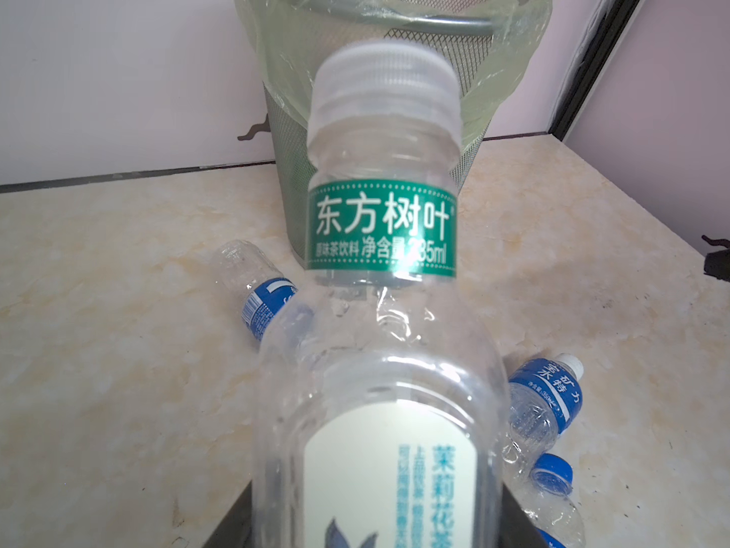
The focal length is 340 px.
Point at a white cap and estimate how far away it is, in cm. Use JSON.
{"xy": [378, 76], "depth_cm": 7.5}
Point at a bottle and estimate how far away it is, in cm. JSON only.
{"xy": [381, 413], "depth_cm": 6.1}
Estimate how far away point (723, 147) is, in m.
0.579
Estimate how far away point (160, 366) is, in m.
0.343
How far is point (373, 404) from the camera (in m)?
0.061
